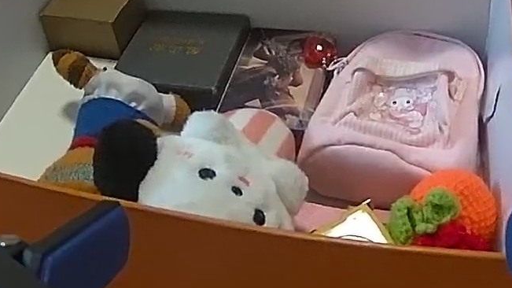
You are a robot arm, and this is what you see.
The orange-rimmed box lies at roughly 0.194 meters from the camera.
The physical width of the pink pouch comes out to 0.088 meters.
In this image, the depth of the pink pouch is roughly 0.308 meters.
